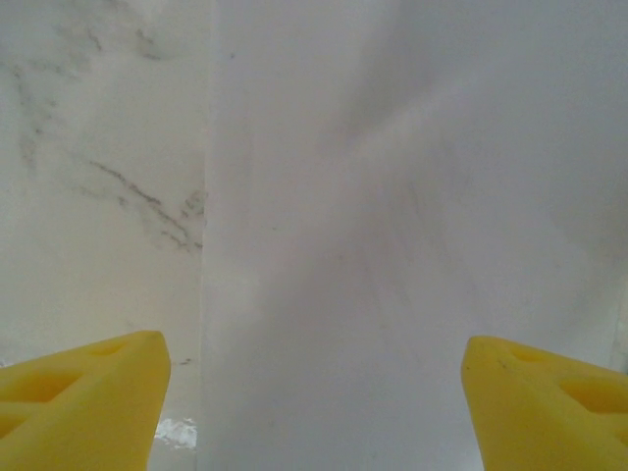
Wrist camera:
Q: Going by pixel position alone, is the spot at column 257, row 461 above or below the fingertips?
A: Below.
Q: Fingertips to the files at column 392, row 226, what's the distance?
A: 6.3 cm.
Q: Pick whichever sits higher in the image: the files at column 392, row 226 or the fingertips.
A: The files at column 392, row 226.
